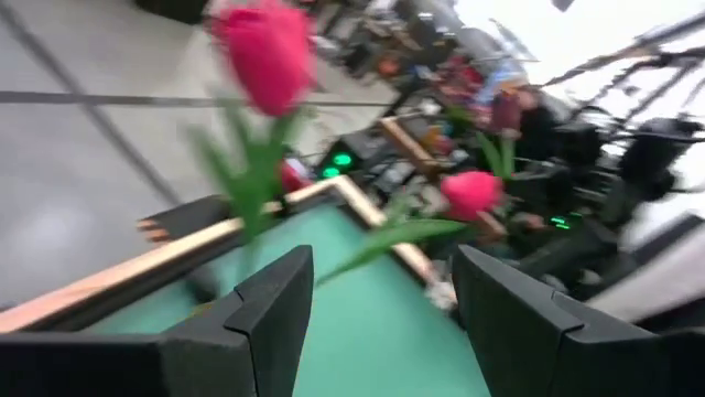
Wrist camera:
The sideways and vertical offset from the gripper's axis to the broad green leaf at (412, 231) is 3.6 cm to the right and 6.7 cm down.
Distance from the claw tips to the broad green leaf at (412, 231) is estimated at 18.6 cm.
